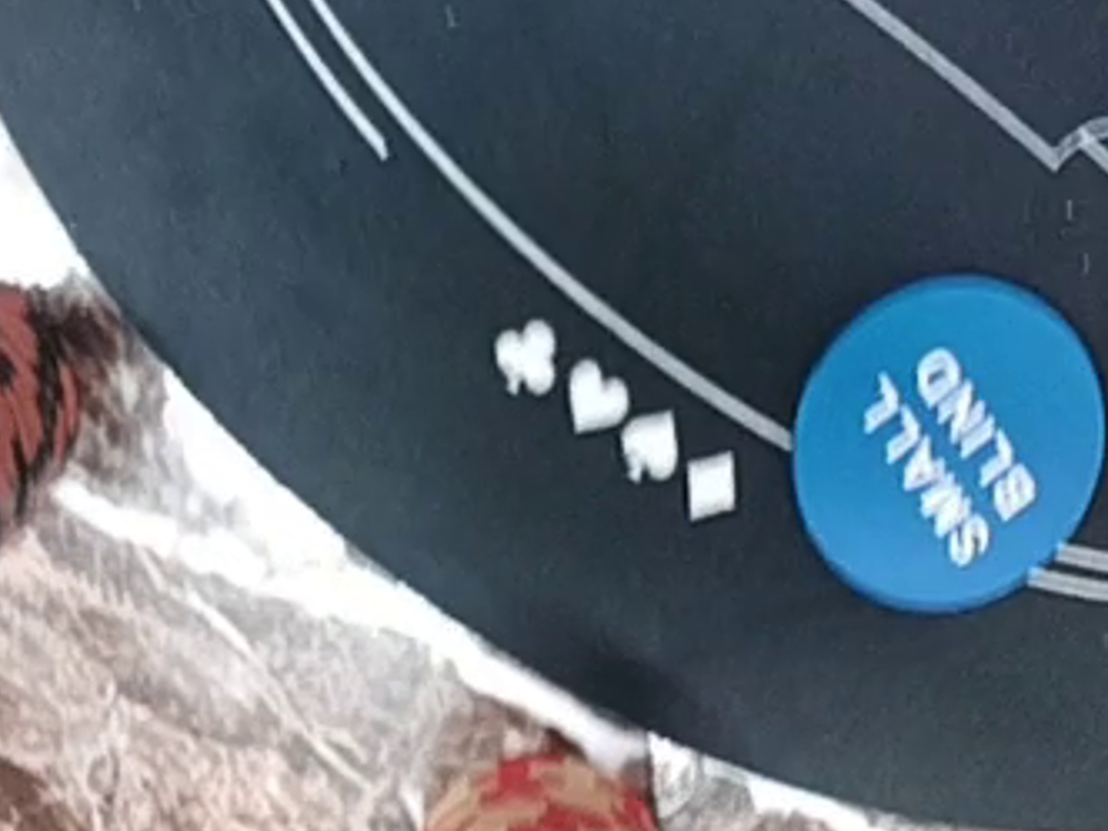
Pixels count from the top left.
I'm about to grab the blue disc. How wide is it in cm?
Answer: 4.9
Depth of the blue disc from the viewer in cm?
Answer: 15.8
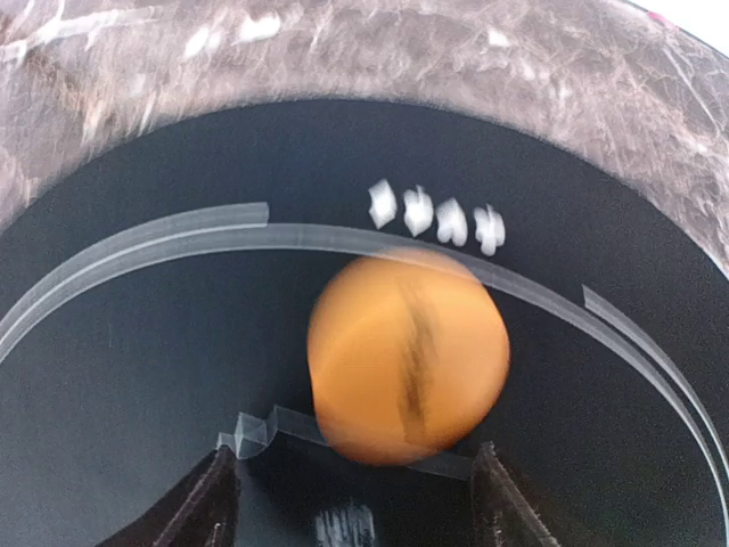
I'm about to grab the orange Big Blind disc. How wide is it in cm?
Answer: 5.3
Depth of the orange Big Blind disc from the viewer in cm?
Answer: 9.6
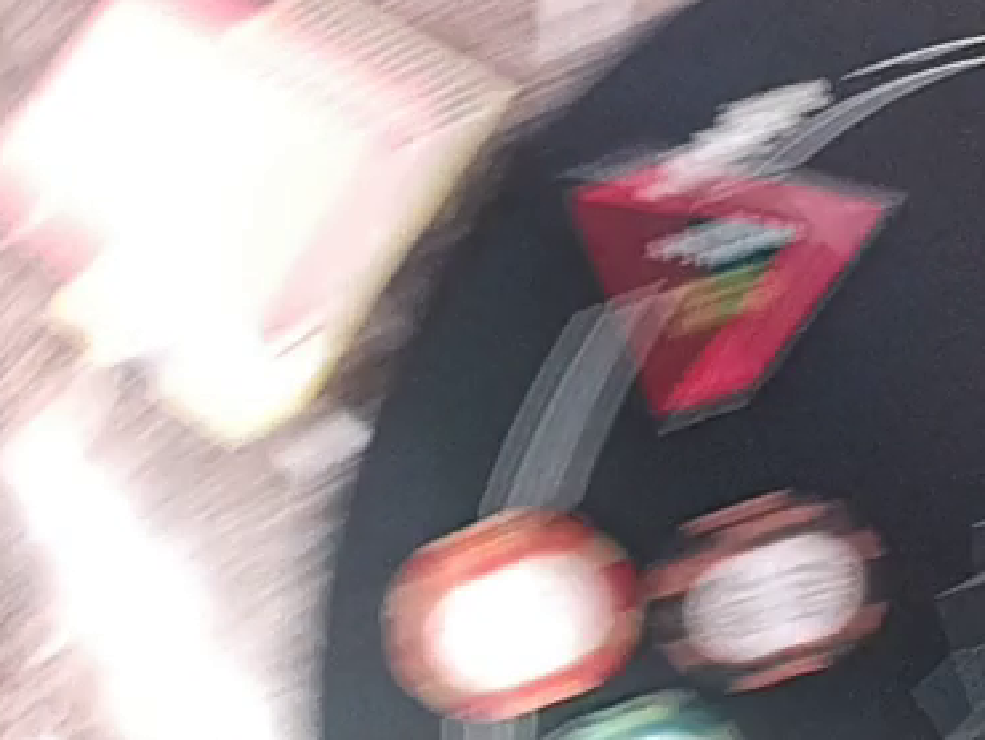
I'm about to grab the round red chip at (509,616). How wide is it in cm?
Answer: 4.4
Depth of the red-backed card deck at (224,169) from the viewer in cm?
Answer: 19.6
